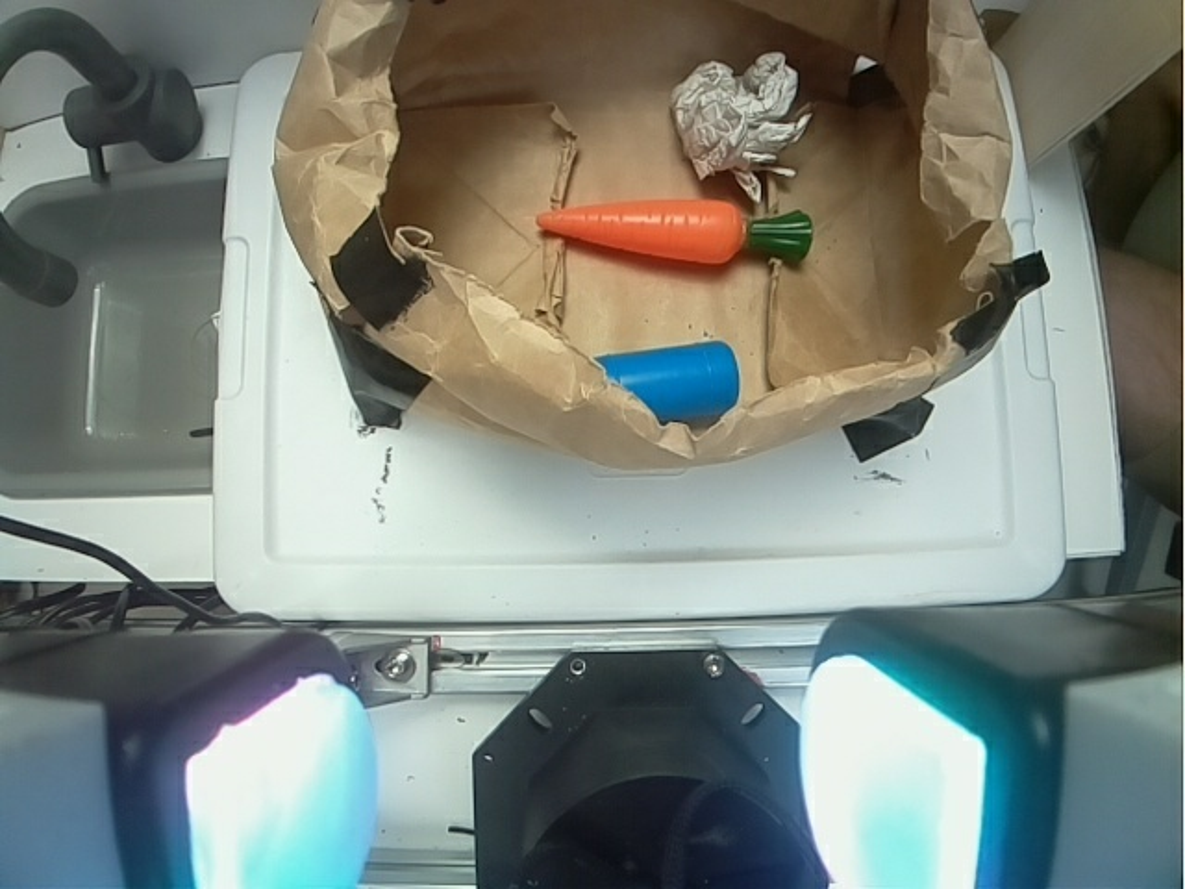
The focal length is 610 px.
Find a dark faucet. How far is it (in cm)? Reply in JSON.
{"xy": [112, 102], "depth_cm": 30.3}
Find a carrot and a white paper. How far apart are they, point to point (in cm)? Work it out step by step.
Carrot: pixel (669, 226), depth ~ 28.1 cm
White paper: pixel (734, 112), depth ~ 25.7 cm
Offset across the image ~ 4.9 cm
Depth offset = 28.1 - 25.7 = 2.4 cm
Distance = sqrt(offset across the image**2 + depth offset**2) = sqrt(4.9**2 + 2.4**2) = 5.5 cm
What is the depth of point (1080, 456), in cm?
28.7
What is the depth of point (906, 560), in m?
0.285
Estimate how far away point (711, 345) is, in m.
0.274
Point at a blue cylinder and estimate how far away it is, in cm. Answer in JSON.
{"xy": [673, 378], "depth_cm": 26.9}
